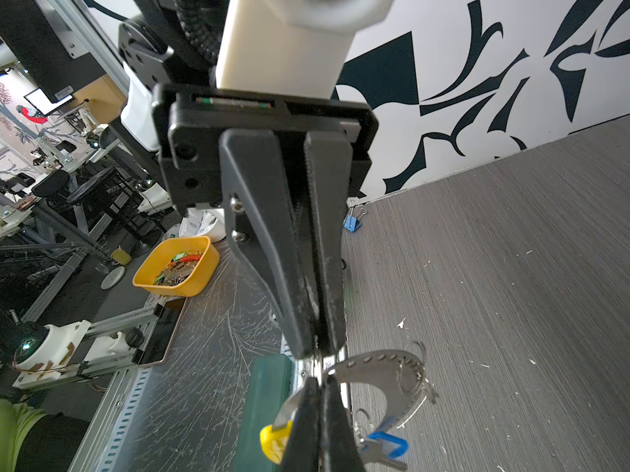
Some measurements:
Question: In this picture, how far from the camera is the spot at pixel (165, 306) (m)?
Answer: 0.715 m

Question: In this picture, how far from the camera is the spot at pixel (467, 161) (m)?
Answer: 0.684 m

Question: In this picture, how far from the camera is the spot at pixel (404, 129) (m)?
Answer: 0.632 m

Question: In this picture, how far from the camera is the spot at pixel (295, 254) (m)?
Answer: 0.094 m

Question: In this picture, how far from the camera is the spot at pixel (40, 385) (m)?
Answer: 0.695 m

Question: In this picture, how far from the camera is the spot at pixel (491, 326) (m)?
Answer: 0.394 m

Question: Please report the distance between the lens and the spot at pixel (215, 93). Report lengths in m.
Answer: 0.111 m

Question: need distance the spot at pixel (165, 306) to the spot at pixel (491, 326)
Report lengths in m.
Answer: 0.742 m

